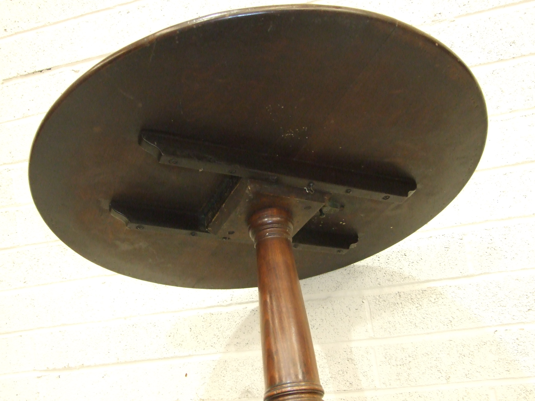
how far away is the round wooden tabletop from the camera in this shot
Round it.
1.3 m.
Of the two, the spot at (110, 212) and the spot at (368, 330), which one is farther back?
The spot at (368, 330).
Between the spot at (89, 161) and the round wooden tabletop near (260, 114), what's the distance? Round it.
0.3 m.
How far does the spot at (89, 161) lie from the point of view of this shot? Round it.
1.3 m.
Need depth of the spot at (210, 67) from the camera. Round it.
1.2 m.
Work out how far the spot at (210, 67) is from the spot at (110, 212). Round it.
0.4 m.
